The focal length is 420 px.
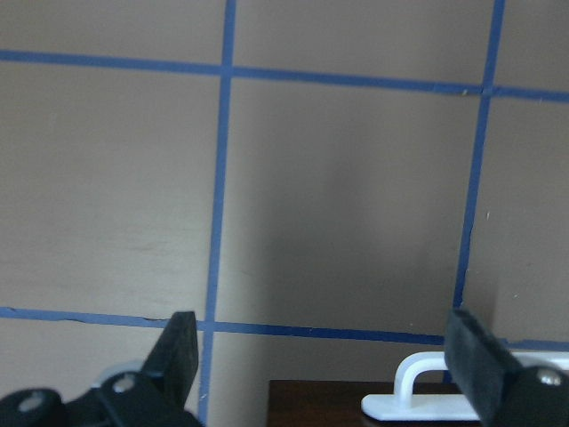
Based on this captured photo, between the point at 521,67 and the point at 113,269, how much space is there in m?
0.430

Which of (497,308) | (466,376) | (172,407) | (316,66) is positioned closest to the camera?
(172,407)

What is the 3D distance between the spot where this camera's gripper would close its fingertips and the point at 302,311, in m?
0.254

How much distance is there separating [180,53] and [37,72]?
13.3cm

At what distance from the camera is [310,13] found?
1.243ft

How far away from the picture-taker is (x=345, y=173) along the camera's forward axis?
15.50 inches

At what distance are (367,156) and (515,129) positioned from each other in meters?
0.142

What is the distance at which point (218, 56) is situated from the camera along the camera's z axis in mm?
381

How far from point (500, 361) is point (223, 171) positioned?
1.040ft

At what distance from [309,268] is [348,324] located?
0.223ft

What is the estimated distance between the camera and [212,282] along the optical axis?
1.318ft

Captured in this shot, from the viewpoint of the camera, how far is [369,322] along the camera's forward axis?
408mm

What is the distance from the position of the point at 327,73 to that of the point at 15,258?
1.129 ft

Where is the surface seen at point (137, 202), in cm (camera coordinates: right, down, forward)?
(-14.6, -1.0, 39.3)

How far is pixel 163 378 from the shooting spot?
0.357 ft

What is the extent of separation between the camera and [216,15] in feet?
1.239

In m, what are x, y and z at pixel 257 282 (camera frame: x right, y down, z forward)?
(-0.033, 0.067, 0.402)

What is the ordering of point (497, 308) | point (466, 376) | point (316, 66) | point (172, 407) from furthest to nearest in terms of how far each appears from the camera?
1. point (497, 308)
2. point (316, 66)
3. point (466, 376)
4. point (172, 407)

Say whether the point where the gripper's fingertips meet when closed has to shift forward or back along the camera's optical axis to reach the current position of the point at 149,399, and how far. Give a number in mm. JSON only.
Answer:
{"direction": "back", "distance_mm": 67}

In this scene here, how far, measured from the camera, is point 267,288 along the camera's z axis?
403mm

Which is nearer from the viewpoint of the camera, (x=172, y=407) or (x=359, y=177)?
(x=172, y=407)

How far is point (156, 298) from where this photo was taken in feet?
1.320

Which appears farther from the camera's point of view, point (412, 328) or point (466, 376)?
point (412, 328)

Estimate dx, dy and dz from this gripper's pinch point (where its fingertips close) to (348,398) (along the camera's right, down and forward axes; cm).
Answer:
(2.7, 8.6, 12.1)

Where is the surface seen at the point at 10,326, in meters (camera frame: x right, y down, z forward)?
(-0.274, 0.111, 0.403)

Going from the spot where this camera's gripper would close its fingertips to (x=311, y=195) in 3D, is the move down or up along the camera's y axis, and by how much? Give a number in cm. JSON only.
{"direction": "up", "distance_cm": 5.5}

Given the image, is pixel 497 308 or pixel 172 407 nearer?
pixel 172 407
